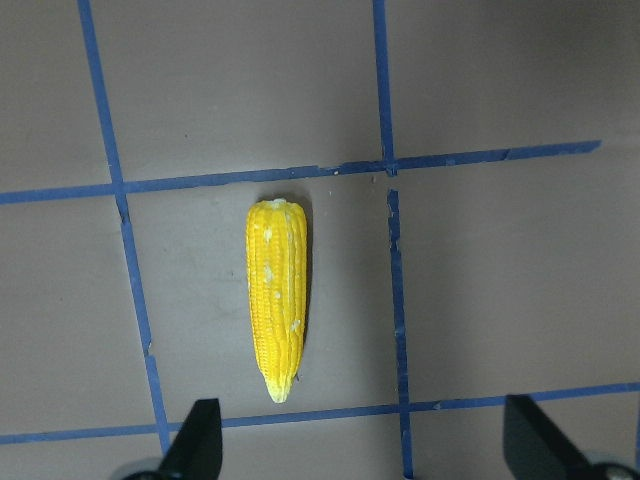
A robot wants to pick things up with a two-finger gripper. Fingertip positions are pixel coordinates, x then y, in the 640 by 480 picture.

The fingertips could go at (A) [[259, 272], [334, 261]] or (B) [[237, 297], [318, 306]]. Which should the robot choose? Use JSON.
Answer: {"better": "B", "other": "finger_hits_object"}

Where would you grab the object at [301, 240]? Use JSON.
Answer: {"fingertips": [[239, 299], [317, 301]]}

